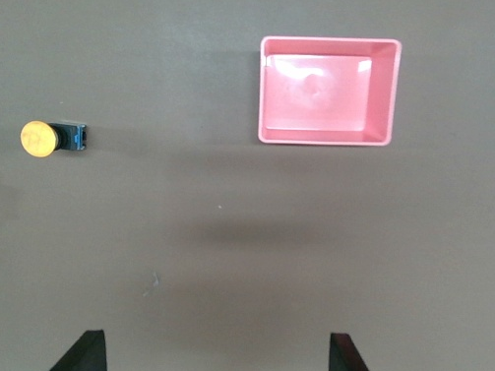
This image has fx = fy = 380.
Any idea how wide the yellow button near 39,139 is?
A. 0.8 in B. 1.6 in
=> B
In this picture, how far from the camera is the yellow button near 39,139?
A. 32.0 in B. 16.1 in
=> B
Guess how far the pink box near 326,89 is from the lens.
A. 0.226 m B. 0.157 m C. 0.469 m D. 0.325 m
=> C
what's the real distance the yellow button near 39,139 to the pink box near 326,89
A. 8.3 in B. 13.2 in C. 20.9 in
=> B
